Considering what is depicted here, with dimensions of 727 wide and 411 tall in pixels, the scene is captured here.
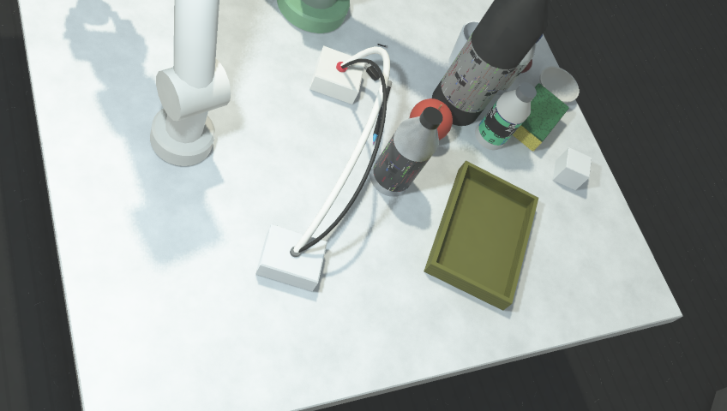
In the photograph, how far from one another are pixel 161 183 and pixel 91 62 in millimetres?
223

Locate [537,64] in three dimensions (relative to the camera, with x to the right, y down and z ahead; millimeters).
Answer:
(329, -266, 1447)

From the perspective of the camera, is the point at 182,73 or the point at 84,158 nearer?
the point at 182,73

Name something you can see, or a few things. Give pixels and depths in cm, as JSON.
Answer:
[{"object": "bottle", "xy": [406, 153], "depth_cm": 109.3}, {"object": "tray", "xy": [483, 236], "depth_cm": 120.4}]

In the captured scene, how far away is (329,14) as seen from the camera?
4.213 ft

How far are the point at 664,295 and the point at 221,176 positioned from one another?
0.747 m

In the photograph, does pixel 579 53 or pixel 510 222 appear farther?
pixel 579 53

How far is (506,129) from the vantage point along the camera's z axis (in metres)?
1.253

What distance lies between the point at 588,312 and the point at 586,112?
1.303 m

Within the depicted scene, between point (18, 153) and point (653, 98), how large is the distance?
1914mm

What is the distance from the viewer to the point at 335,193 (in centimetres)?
105.3

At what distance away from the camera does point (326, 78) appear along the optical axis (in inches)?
47.68

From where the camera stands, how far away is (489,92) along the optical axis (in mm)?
1230

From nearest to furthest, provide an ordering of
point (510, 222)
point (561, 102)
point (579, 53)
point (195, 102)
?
point (195, 102), point (510, 222), point (561, 102), point (579, 53)

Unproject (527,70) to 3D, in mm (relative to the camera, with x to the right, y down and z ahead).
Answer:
(300, -246, 1401)

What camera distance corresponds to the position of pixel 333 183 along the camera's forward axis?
116.4cm

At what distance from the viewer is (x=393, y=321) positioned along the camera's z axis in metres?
1.083

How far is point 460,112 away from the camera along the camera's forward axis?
4.182 feet
